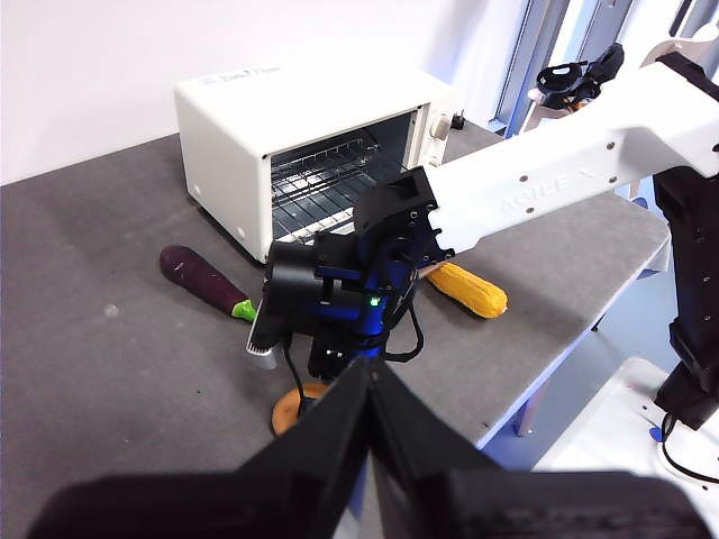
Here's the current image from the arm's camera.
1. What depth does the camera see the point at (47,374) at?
57.1 cm
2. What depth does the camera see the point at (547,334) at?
70.1 cm
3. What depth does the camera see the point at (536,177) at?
36.0 cm
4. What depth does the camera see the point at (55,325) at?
62.1 cm
